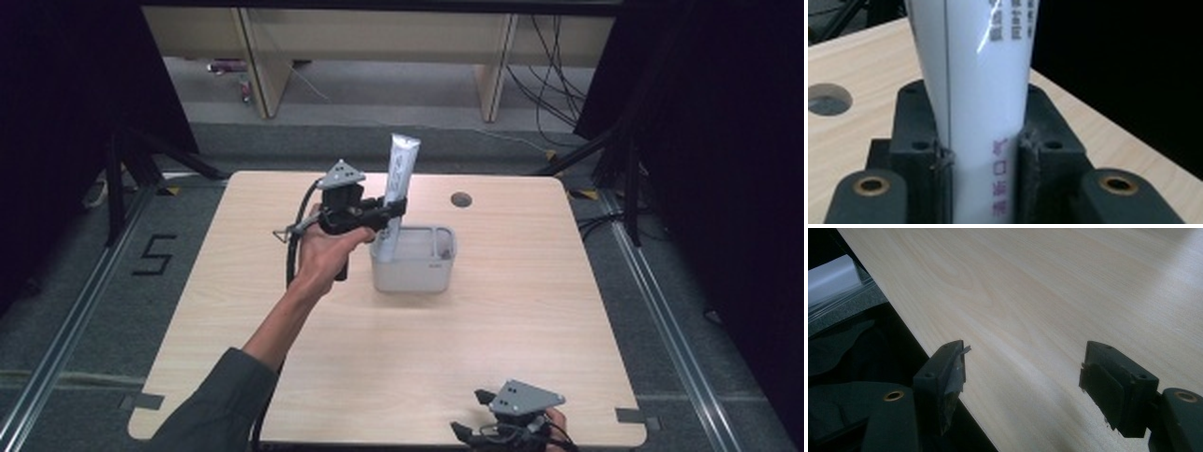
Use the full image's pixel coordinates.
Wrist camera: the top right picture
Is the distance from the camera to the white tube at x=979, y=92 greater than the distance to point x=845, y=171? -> no
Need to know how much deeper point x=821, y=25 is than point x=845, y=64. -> 1093 millimeters
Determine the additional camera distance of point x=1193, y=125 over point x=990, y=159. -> 907 millimeters
